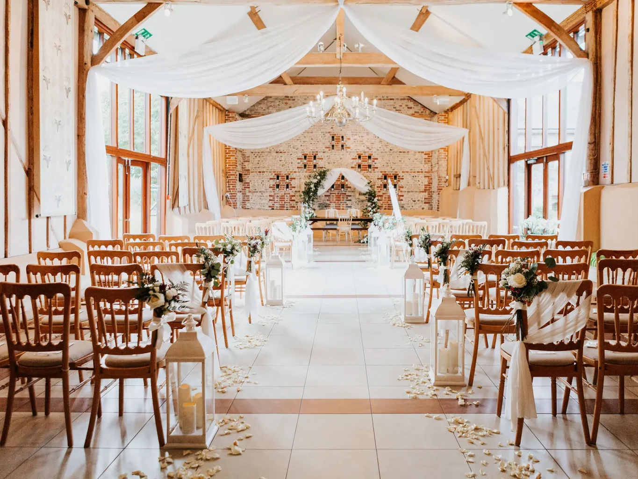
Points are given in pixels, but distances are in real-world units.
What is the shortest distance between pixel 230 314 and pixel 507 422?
2861 mm

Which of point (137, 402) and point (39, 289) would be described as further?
point (137, 402)

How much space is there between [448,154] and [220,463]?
13.9m

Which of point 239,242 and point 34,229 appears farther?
point 34,229

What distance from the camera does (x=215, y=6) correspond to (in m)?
8.64

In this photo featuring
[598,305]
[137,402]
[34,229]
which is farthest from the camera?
[34,229]

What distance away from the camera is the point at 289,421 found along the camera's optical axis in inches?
124

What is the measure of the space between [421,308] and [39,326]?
3.84 metres

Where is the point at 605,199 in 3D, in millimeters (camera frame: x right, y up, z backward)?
(3694, 509, -6602)

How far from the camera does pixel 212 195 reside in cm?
1161

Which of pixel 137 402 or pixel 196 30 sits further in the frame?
pixel 196 30

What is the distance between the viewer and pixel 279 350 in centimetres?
459

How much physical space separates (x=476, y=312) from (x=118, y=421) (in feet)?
8.13

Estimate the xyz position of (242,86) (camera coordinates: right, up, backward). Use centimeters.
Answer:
(-92, 185, -619)

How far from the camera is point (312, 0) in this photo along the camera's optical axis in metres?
6.22

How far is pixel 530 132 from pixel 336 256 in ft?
16.0

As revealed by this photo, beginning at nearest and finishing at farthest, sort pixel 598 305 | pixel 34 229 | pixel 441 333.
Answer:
pixel 598 305 → pixel 441 333 → pixel 34 229

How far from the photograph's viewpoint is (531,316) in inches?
117

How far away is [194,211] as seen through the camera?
12.1 meters

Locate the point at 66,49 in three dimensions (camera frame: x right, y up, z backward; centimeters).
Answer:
(-312, 235, -635)

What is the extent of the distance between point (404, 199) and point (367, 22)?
11.0 m

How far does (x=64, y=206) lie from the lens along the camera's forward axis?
6.46 m

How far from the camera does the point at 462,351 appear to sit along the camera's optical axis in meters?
3.72
